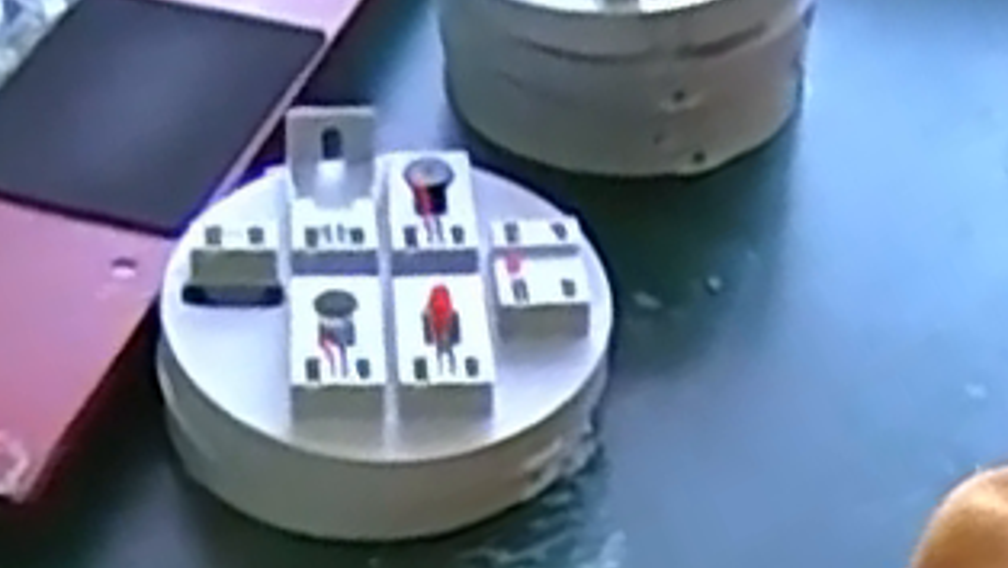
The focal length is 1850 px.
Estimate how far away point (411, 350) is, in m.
0.423
